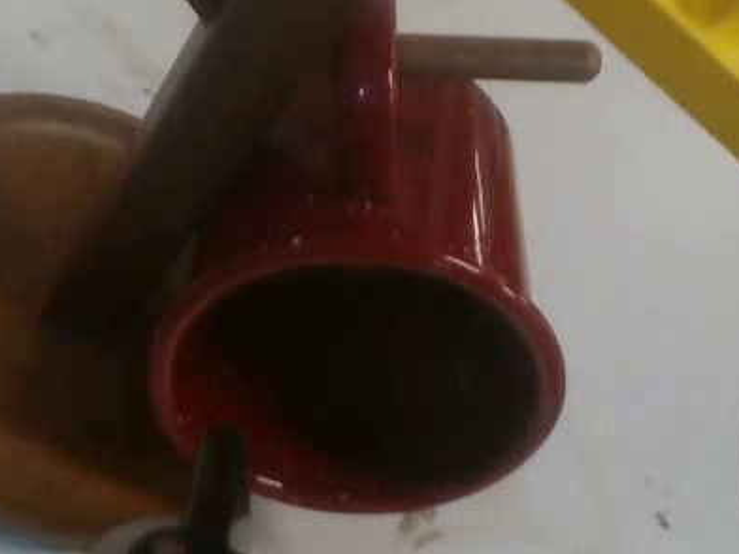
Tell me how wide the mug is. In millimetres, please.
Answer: The span of the mug from edge to edge is 91 millimetres.
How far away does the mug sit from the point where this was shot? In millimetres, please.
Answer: The distance between the lens and the mug is 243 millimetres.
